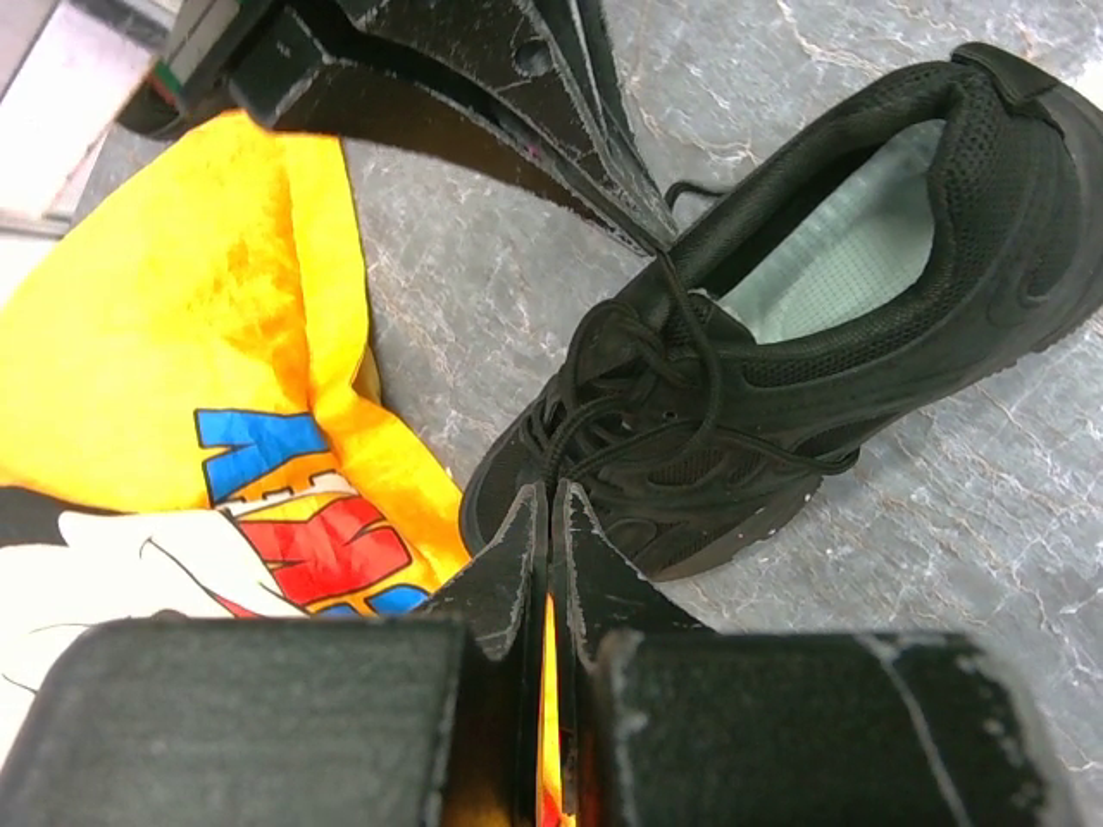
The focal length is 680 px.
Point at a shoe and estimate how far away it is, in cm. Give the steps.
Position in the image: (914, 245)
Endpoints: (706, 213), (860, 441)
Span in pixels = sqrt((860 - 706)**2 + (441 - 213)**2) = 275 px
True span ~ 8.9 cm
Depth = focal length * true span / span in pixels = 680 * 8.9 / 275 = 22.0 cm
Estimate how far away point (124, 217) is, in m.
0.422
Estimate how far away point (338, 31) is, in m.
0.119
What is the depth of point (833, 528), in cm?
27.7
